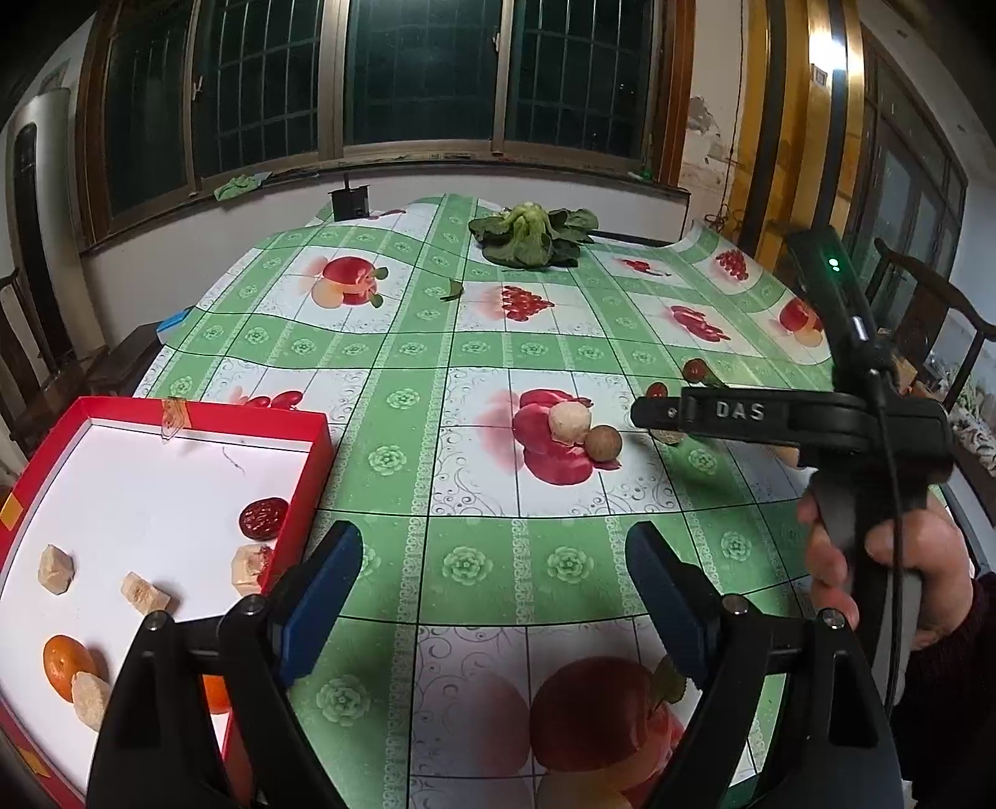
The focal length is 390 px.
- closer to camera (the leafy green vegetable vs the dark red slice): the dark red slice
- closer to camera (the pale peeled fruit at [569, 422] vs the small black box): the pale peeled fruit
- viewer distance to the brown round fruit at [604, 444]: 21.1 centimetres
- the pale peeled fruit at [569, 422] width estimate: 2.5 centimetres
